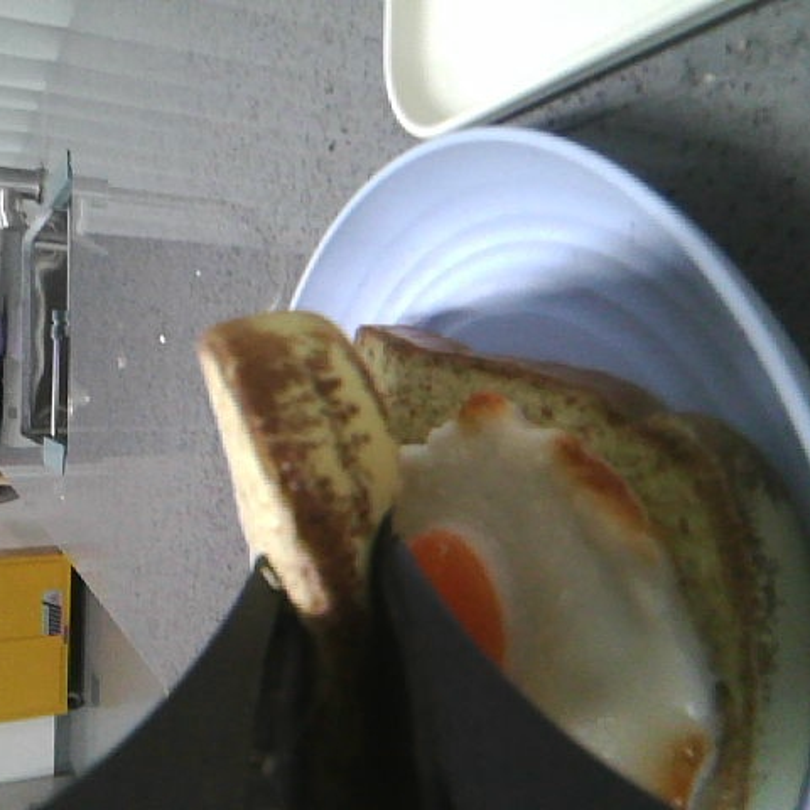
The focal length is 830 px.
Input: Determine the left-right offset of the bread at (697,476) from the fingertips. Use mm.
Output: Approximately 56 mm to the right.
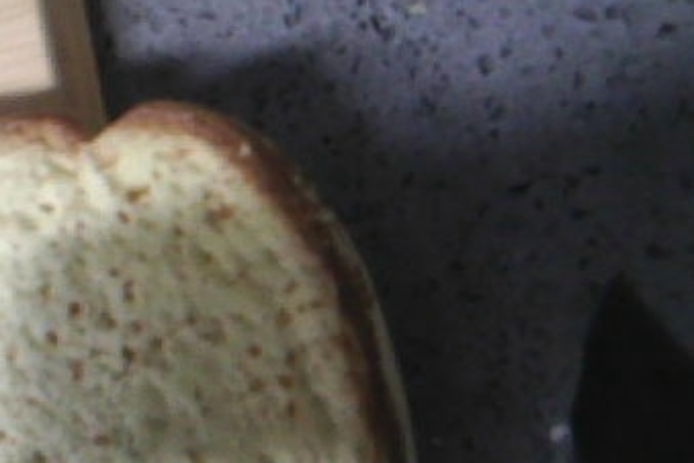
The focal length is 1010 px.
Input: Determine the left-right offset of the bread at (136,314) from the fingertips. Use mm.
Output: Approximately 15 mm to the left.
